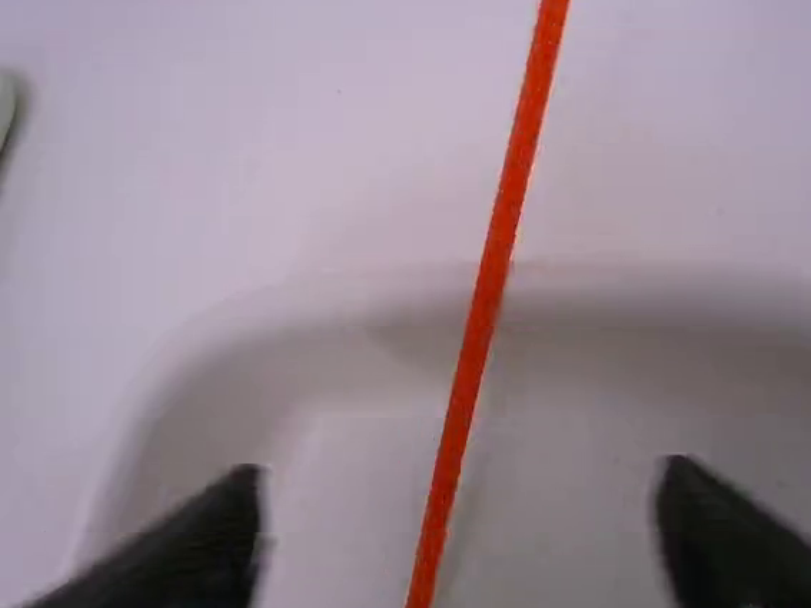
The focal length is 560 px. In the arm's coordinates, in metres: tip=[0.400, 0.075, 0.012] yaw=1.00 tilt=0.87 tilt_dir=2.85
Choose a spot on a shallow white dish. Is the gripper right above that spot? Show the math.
Shallow white dish: pixel (774, 379)
Going straight down, the gripper lands at: (526, 497)
Error right in the image ≈ 0.060 m
Error up in the image ≈ 0.025 m
Image right, in the arm's axes = (cos(yaw), sin(yaw)) = (cos(1.00), sin(1.00)) = (0.540, 0.841)
Image up, in the arm's axes = (-sin(yaw), cos(yaw)) = (-0.841, 0.540)
Move = error right × image right + error up × image up = 0.060 × (0.540, 0.841) + 0.025 × (-0.841, 0.540) = (0.011, 0.064) m
New position = tip + move = (0.400, 0.075) + (0.011, 0.064) = (0.411, 0.139) m
Distance to move = √(0.011² + 0.064²) = 0.065 m
Lined up (within 0.02 m)? 0.065 ≥ 0.02, so no
